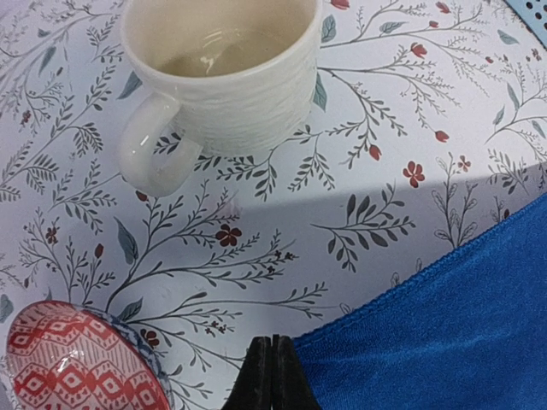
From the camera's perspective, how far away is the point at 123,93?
188 mm

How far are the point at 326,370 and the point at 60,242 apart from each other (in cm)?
20.5

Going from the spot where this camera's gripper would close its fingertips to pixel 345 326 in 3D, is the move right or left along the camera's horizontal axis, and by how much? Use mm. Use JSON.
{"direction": "right", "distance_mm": 45}

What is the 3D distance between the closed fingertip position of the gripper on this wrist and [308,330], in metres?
0.082

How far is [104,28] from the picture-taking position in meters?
0.198

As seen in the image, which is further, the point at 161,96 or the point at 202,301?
the point at 202,301

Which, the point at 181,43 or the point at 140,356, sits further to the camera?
the point at 181,43

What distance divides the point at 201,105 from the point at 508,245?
0.725 feet

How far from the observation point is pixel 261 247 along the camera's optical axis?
6.84 inches

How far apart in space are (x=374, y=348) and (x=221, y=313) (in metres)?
0.098

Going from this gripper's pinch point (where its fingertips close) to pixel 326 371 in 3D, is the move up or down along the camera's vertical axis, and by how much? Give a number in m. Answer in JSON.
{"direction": "down", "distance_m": 0.055}

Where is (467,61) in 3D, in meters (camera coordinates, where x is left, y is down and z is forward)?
(-0.167, -0.118, 0.190)

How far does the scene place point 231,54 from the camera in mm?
183

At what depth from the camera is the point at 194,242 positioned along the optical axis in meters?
0.174

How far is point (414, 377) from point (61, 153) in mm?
300

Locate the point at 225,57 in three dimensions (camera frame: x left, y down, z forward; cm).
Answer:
(3.2, -9.9, 18.4)

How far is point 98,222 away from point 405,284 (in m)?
0.206

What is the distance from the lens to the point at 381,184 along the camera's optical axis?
0.178 metres

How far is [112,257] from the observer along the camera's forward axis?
0.569 ft

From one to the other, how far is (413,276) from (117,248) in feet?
0.636

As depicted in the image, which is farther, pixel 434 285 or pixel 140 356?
pixel 434 285

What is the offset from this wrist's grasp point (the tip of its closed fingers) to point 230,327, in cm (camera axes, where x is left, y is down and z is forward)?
(2.5, 2.7, 7.4)

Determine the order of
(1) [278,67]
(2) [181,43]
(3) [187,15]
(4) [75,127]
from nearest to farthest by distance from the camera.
(1) [278,67], (3) [187,15], (2) [181,43], (4) [75,127]

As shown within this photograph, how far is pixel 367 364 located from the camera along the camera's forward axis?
0.156 m

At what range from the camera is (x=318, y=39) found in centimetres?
11.3

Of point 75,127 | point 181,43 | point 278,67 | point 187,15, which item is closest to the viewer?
point 278,67

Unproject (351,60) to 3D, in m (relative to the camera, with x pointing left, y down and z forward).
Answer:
(-0.059, -0.102, 0.189)
